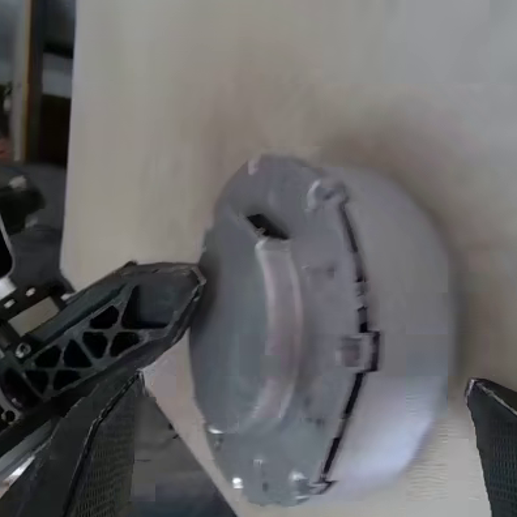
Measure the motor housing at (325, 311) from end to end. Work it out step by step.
Actual size ≈ 7.2 cm
Endpoints: (301, 503), (344, 169)
Size in pixels = √((344 - 301)² + (503 - 169)²) = 337 px
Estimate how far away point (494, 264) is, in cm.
11.1
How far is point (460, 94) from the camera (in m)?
0.116
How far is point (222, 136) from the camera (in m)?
0.225
